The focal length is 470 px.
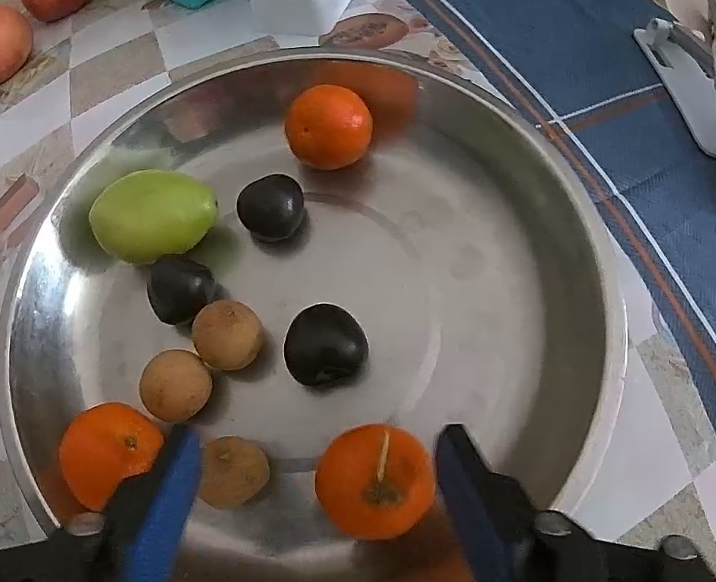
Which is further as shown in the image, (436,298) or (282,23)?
(282,23)

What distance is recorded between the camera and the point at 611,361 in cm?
13.0

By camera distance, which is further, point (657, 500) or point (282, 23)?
point (282, 23)

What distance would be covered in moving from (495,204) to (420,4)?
162 millimetres

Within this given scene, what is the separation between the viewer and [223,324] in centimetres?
15.3

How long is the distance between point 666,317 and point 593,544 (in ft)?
0.46

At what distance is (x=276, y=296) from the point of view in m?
0.18

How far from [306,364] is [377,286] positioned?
0.152ft

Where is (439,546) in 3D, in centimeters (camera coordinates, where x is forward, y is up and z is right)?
(13.3, -8.2, 2.8)

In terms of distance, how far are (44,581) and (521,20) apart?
0.33m

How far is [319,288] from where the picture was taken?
0.598ft

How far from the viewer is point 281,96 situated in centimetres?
19.9

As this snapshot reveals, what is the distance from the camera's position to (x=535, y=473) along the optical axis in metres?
0.13

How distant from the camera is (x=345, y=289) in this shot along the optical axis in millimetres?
181

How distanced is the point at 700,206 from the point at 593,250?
0.11 meters

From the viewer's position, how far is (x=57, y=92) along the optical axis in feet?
0.80

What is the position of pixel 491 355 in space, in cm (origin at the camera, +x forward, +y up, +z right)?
(16.6, -2.3, 4.9)

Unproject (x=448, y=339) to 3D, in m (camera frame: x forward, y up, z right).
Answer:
(0.170, -0.018, 0.034)

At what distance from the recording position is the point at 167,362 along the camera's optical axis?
15.0 cm

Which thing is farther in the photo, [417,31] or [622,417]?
[417,31]

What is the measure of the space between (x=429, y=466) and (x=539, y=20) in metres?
0.27

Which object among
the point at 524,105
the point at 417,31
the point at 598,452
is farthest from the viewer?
the point at 417,31

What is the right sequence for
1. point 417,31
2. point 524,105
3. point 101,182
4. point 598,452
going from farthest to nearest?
point 417,31, point 524,105, point 101,182, point 598,452
